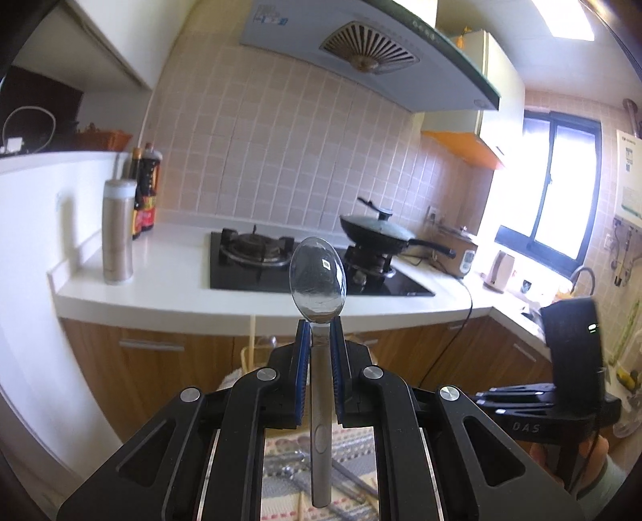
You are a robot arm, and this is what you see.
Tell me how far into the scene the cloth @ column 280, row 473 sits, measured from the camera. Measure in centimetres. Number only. 25.6
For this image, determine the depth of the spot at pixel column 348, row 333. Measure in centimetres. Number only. 56.7
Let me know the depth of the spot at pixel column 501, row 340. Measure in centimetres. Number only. 84.3
